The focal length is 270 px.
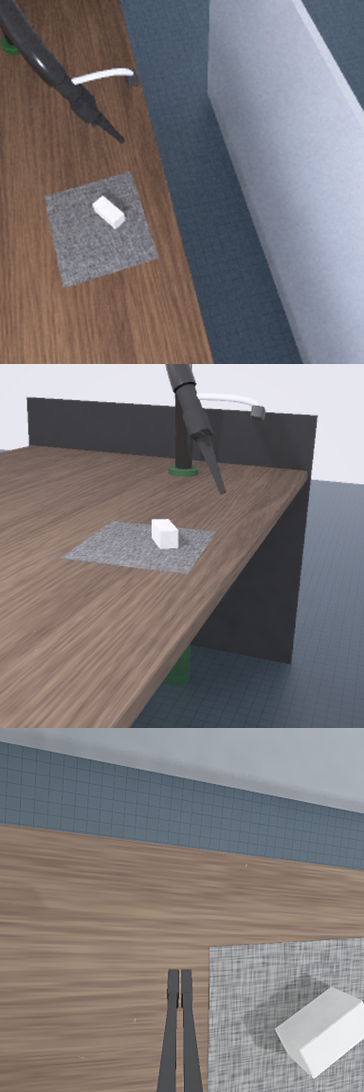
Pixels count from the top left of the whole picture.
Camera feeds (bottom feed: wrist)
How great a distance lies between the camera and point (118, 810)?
0.881m

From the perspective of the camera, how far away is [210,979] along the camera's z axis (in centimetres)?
24.1

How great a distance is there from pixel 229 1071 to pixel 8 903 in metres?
0.240

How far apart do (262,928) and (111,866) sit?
14.6 centimetres

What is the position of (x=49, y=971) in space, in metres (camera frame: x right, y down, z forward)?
(-0.101, 0.048, 0.204)

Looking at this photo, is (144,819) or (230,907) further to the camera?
(144,819)

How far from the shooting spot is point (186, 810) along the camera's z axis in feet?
3.092

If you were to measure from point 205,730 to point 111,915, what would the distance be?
2.064ft

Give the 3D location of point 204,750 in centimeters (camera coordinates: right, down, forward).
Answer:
(6.2, -43.9, 74.7)

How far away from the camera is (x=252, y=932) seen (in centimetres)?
24.9

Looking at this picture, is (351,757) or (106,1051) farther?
(351,757)

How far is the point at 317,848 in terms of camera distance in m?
1.103

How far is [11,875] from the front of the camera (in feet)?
0.629

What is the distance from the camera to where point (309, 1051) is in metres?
0.233

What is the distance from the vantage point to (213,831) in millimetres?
977

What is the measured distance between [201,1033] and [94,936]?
5.13 inches
